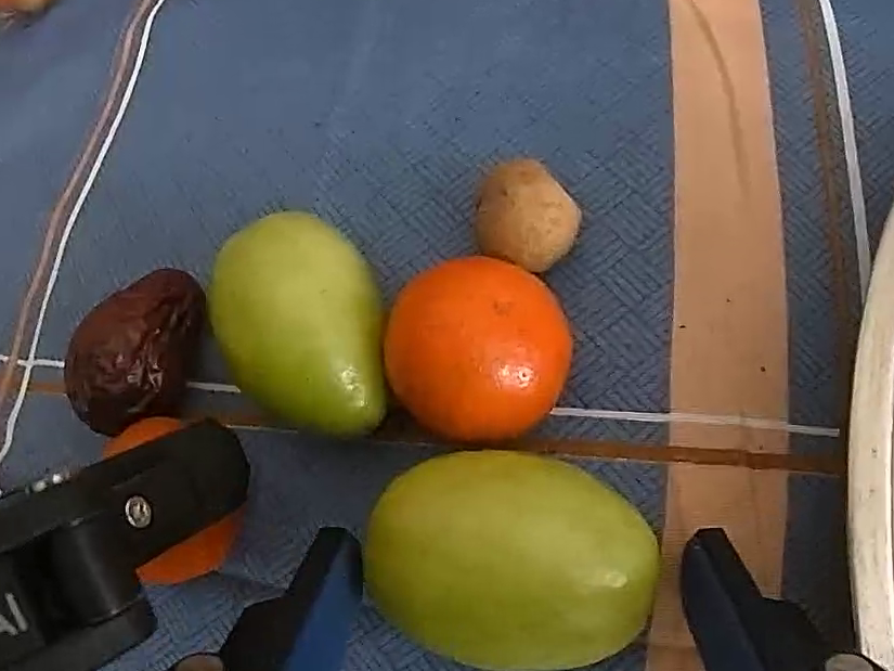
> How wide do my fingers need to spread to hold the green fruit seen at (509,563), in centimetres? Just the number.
4.9
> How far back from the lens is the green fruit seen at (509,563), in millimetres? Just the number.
100
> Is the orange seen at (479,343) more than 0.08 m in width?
No.
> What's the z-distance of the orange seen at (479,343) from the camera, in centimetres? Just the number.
11.8
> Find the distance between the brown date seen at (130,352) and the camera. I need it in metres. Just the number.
0.134
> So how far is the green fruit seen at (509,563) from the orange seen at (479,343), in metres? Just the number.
0.040
